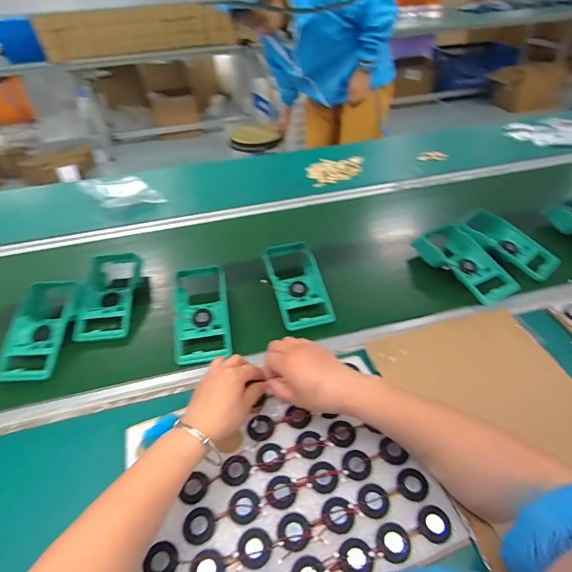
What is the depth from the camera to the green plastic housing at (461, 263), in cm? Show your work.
Opposite edges: (426, 233), (509, 296)
Actual size across the line of sight ~ 19.0 cm
Size in the image = sqrt((509 - 426)**2 + (296 - 233)**2) = 104 px
Focal length ~ 380 px
Depth = focal length * actual size / size in the image = 380 * 19.0 / 104 = 69.4 cm
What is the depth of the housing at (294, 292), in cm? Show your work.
Opposite edges: (284, 244), (312, 328)
Actual size across the line of sight ~ 15.5 cm
Size in the image = sqrt((312 - 284)**2 + (328 - 244)**2) = 89 px
Depth = focal length * actual size / size in the image = 380 * 15.5 / 89 = 66.2 cm
